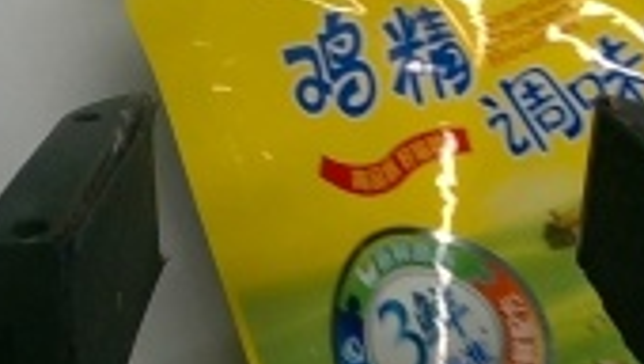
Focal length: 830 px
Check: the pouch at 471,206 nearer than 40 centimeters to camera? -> Yep
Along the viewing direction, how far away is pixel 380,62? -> The depth is 16 centimeters.
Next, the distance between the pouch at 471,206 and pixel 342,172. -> Close to 3 centimeters.
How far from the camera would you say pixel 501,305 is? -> It's 15 centimeters away.
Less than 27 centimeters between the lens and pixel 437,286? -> Yep
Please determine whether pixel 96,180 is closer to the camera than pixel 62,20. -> Yep
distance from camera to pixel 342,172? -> Its depth is about 15 centimeters.
